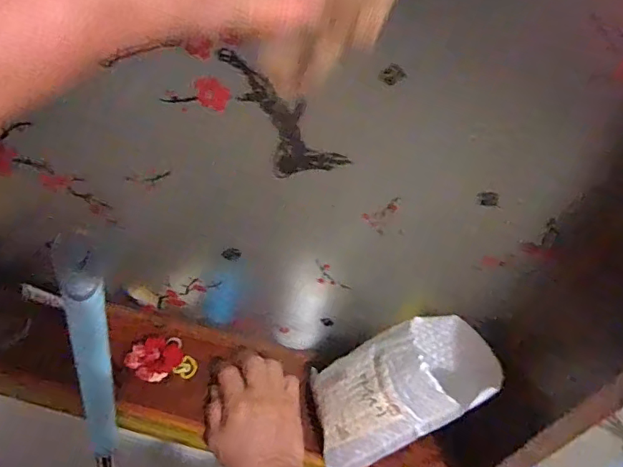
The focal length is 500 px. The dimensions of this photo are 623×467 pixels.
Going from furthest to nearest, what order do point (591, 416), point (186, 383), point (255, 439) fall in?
point (186, 383)
point (255, 439)
point (591, 416)

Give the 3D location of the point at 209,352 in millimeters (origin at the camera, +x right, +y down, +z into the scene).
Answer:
(-128, 149, 624)

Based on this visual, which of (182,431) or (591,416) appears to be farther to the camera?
(182,431)

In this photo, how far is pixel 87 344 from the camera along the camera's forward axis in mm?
453

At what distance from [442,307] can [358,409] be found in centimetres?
13.8

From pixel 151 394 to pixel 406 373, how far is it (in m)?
0.293

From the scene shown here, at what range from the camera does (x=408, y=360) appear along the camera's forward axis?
0.506 meters

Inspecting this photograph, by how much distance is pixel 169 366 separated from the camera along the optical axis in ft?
1.965

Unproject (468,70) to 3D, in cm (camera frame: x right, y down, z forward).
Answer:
(14.5, -15.2, 47.5)

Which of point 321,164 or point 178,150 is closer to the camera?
point 321,164

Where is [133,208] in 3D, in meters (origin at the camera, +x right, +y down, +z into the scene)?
(-0.224, -0.031, 0.607)

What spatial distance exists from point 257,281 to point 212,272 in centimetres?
5.7

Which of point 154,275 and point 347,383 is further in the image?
point 154,275

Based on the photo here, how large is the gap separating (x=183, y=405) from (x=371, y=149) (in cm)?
36.5

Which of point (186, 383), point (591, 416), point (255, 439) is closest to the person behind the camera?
point (591, 416)

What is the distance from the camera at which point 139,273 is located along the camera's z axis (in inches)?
24.17

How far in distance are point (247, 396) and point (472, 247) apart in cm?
28.4

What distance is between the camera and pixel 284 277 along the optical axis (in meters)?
0.620

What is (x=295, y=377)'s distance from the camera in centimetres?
59.2

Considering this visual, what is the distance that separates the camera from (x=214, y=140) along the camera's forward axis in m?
0.605

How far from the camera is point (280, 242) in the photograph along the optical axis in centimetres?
61.2

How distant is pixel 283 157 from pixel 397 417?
0.286 meters

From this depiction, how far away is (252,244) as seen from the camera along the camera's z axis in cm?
61.8
